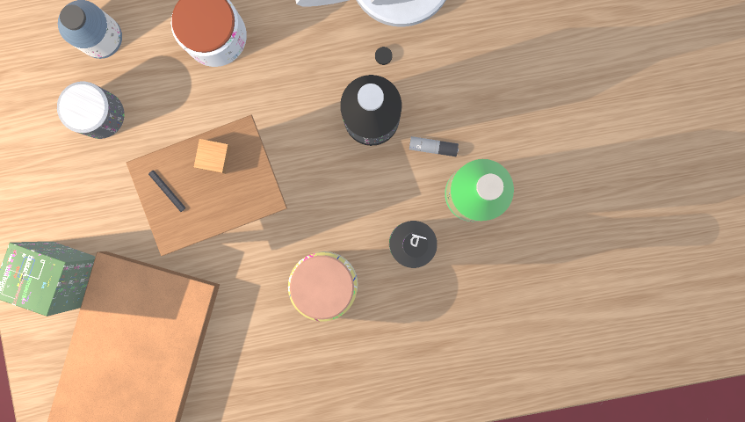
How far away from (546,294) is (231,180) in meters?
0.46

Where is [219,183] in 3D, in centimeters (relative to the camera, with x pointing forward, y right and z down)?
(176.4, -19.3, -3.5)

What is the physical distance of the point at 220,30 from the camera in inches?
69.68

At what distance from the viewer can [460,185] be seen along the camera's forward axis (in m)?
1.70

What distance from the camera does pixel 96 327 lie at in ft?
6.05

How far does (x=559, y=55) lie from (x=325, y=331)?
492 mm

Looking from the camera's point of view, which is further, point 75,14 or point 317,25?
point 317,25

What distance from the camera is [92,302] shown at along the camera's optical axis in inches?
72.63

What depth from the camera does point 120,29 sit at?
1911mm

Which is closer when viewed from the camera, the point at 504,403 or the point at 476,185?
the point at 476,185

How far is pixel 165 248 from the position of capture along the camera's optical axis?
5.783 feet

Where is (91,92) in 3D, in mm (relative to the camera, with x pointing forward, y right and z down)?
(1789, -358, -151)

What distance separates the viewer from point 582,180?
6.258 feet

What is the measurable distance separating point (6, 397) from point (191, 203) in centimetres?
115.1

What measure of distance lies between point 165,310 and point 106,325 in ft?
0.26

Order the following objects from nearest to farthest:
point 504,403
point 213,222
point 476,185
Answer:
point 476,185 < point 213,222 < point 504,403

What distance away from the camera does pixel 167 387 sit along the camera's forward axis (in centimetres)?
184.3

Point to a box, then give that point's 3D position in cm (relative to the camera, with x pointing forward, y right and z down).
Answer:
(45,276), at (168.5, -39.3, 7.9)
